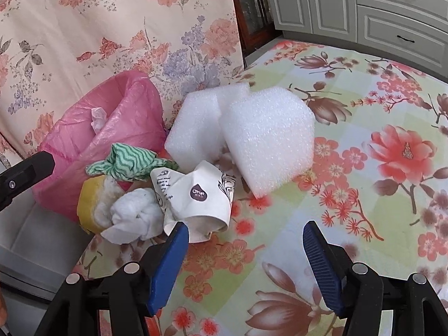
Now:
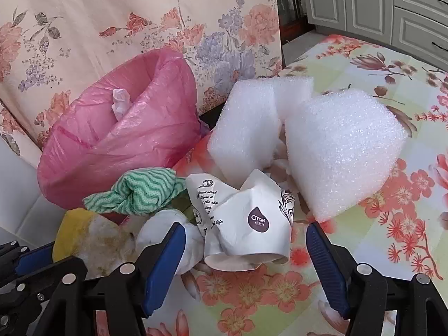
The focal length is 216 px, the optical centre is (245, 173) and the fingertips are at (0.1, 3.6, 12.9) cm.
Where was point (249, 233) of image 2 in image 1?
[191, 202]
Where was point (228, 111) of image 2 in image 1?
[180, 118]
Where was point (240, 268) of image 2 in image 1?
[196, 240]
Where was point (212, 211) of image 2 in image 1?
[166, 190]
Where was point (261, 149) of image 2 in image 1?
[207, 144]
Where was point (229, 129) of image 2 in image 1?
[180, 131]
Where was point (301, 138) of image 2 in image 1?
[225, 130]
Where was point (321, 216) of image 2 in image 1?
[257, 192]
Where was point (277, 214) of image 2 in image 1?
[216, 190]
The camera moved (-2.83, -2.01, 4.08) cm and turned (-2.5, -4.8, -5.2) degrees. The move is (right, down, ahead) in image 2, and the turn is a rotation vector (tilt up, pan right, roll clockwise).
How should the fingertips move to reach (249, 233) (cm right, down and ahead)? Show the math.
Same point in image 1: (191, 202)
Lens distortion: small
Corrected for the turn = (191, 202) rotated by (2.5, 4.8, 5.2) degrees = (208, 188)
Parallax in y = 188 − 233 = -45 px
Pixels from centre = 188 − 173 = 15 px
Depth = (focal length × move down − pixels from centre × move ahead) ÷ parallax = (216 × (-2.01) − 15 × 4.08) ÷ (-45) = (-434.16 − 61.2) ÷ (-45) = -495.36 ÷ (-45) = 11.0 cm
Right of the camera = (x − centre x) × depth ÷ focal length = (249 − 245) × 11.0 ÷ 216 = 0.2 cm
Down from the camera = (y − centre y) × depth ÷ focal length = (233 − 173) × 11.0 ÷ 216 = 3.1 cm
Offset = (right, down, depth) − fingertips = (0.2, 3.1, 11.0) − (0.1, 3.6, 12.9) = (0.1, -0.5, -1.9) cm
Would the fingertips close on that exact spot? yes
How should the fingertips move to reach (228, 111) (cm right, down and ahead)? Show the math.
Same point in image 1: (180, 118)
Lens distortion: too large to triangulate
Depth by eye ≈ 16.2 cm
Right of the camera = (x − centre x) × depth ÷ focal length = (228 − 245) × 16.2 ÷ 216 = -1.3 cm
Down from the camera = (y − centre y) × depth ÷ focal length = (111 − 173) × 16.2 ÷ 216 = -4.6 cm
Offset = (right, down, depth) − fingertips = (-1.3, -4.6, 16.2) − (0.1, 3.6, 12.9) = (-1.4, -8.2, 3.3) cm
Would the fingertips close on that exact spot? no
